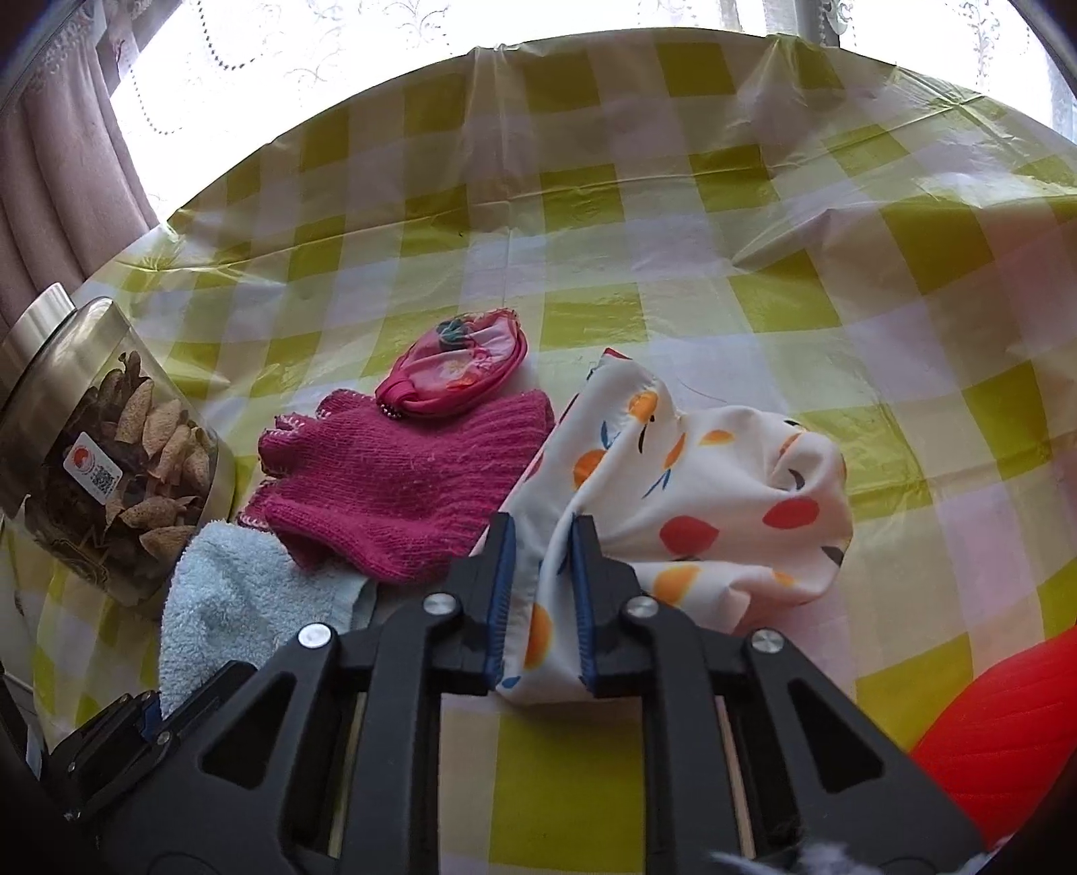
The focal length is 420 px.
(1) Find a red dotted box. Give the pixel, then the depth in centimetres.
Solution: Not in view
(2) Locate a white fruit-print cloth and estimate the distance from the camera (centimetres).
Solution: (707, 485), 10.8 cm
(3) Find the small pink pouch. Give the pixel, then the depth in centimetres.
Solution: (452, 377), 17.6 cm
